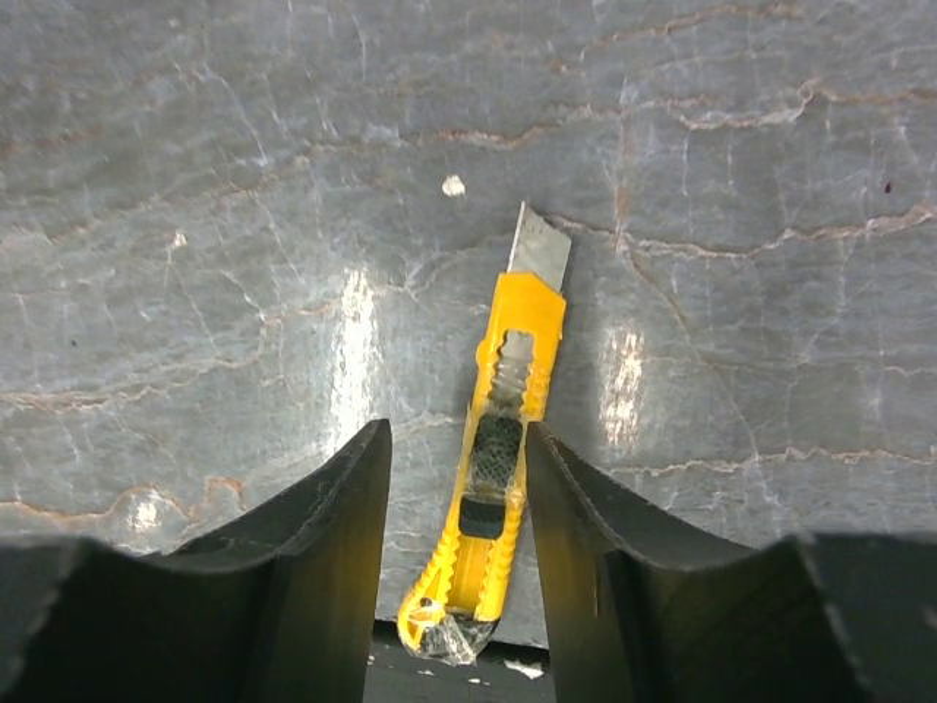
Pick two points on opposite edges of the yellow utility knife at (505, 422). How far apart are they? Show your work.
True span ≈ 14.1 cm
Opposite edges: (436, 657), (562, 235)
Span in the image = √((562 - 436)² + (657 - 235)²) = 440 px
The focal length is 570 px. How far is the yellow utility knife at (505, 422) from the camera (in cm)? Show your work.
Depth = focal length · true span / span in the image = 570 · 14.1 / 440 = 18.3 cm
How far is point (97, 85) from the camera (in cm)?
19.9
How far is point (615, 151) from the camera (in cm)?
17.8
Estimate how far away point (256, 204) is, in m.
0.20
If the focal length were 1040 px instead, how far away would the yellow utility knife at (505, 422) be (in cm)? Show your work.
Depth = focal length · true span / span in the image = 1040 · 14.1 / 440 = 33.3 cm
